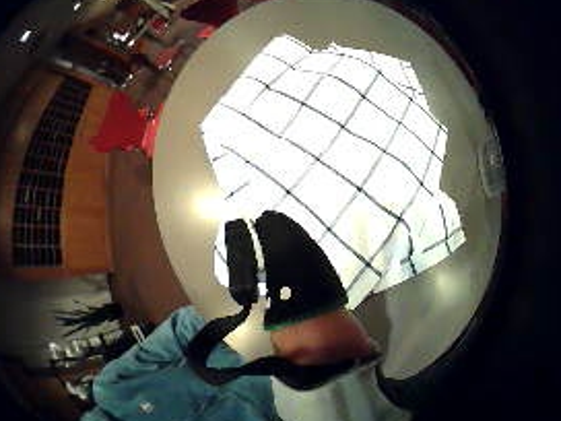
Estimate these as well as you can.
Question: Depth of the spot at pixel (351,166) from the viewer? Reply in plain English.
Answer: The z-distance from the camera to the spot at pixel (351,166) is 17.5 cm.

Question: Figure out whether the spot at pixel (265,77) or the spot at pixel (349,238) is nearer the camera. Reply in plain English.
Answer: The spot at pixel (349,238) and the spot at pixel (265,77) differ in depth, and the closer of them is the spot at pixel (349,238).

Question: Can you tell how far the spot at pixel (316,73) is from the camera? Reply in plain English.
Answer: The camera sees the spot at pixel (316,73) at a depth of 18.5 cm.

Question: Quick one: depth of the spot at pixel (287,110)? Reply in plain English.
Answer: The spot at pixel (287,110) is at a depth of 19.8 cm.

